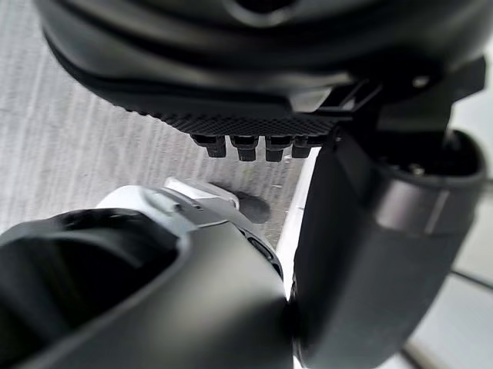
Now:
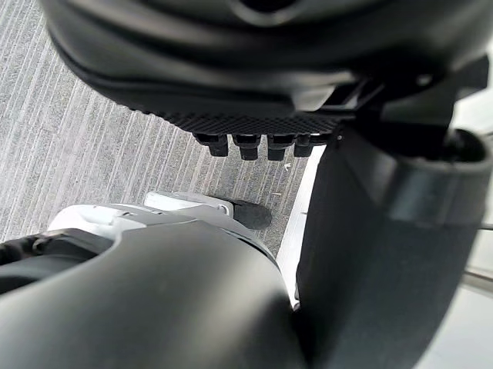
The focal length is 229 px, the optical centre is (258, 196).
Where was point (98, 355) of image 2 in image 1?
out of view
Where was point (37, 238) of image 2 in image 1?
on the gripper
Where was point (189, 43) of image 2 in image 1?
on the gripper
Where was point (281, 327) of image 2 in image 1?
on the gripper
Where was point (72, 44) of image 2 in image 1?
on the gripper
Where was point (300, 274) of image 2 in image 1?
on the gripper
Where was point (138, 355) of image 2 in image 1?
out of view
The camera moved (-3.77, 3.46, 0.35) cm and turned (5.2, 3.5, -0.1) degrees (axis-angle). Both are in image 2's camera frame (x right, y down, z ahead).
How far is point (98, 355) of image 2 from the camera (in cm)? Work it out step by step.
Same point in image 1: out of view, so can't triangulate
Estimated depth ≈ 4.6 cm
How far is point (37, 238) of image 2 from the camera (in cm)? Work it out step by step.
Same point in image 1: it moves with the camera, so can't triangulate
Estimated depth ≈ 8.5 cm
